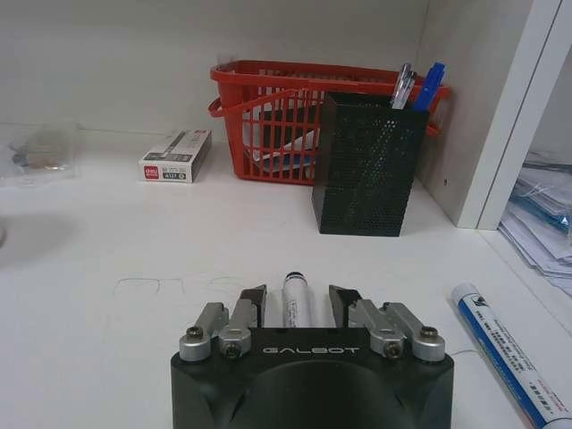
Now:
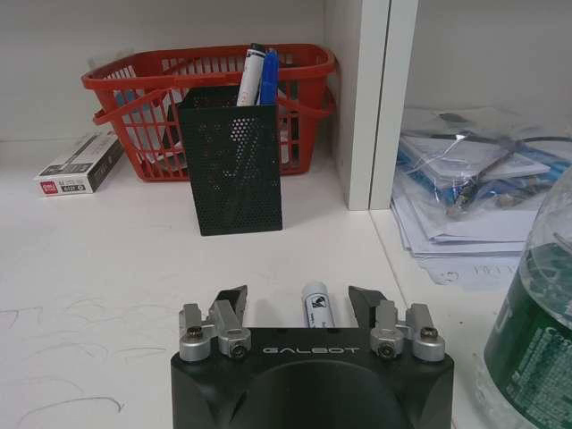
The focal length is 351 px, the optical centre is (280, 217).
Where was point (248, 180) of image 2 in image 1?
[382, 182]
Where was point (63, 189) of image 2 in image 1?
[165, 175]
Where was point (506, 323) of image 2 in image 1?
out of view
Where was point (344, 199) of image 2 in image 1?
[449, 217]
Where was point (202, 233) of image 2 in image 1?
[321, 231]
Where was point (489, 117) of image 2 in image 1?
[565, 161]
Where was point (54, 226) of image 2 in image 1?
[164, 208]
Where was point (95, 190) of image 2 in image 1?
[193, 181]
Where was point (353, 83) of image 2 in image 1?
[487, 105]
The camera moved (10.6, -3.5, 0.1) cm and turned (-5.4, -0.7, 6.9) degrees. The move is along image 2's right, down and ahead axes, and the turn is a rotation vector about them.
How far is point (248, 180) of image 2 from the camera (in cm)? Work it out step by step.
Same point in image 1: (382, 182)
Lens distortion: small
With the camera's turn undone = (382, 182) rotated by (5.4, 0.7, -6.9) degrees = (381, 135)
Parallax in x = 381 − 248 = 133 px
Pixels from centre = 381 − 280 = 101 px
Depth = (focal length × move right − pixels from centre × move ahead) / parallax = (351 × 10.6 − 101 × 0.1) / 133 = (3720.6 − 10.1) / 133 = 3710.5 / 133 = 27.9 cm
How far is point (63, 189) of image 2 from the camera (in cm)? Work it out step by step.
Same point in image 1: (165, 175)
Lens distortion: small
With the camera's turn undone = (165, 175) rotated by (5.4, 0.7, -6.9) degrees = (162, 155)
Parallax in x = 162 − 63 = 99 px
Pixels from centre = 162 − 280 = -118 px
Depth = (focal length × move right − pixels from centre × move ahead) / parallax = (351 × 10.6 − (-118) × 0.1) / 99 = (3720.6 − (-11.8)) / 99 = 3732.4 / 99 = 37.7 cm
